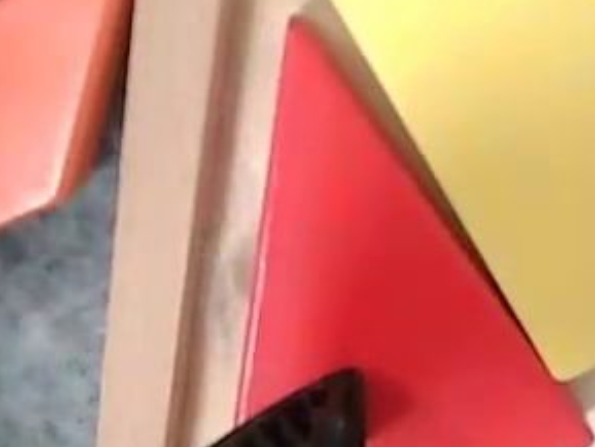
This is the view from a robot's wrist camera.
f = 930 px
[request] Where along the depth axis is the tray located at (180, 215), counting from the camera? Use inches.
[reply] Approximately 5.0 in
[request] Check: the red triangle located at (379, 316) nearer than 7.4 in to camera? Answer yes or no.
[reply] Yes
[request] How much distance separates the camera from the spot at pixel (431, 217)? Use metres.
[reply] Approximately 0.123 m
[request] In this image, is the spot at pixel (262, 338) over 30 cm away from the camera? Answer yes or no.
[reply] No
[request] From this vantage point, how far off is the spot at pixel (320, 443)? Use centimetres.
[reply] Approximately 11.2 cm
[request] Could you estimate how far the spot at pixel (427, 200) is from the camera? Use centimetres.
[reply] Approximately 12.3 cm
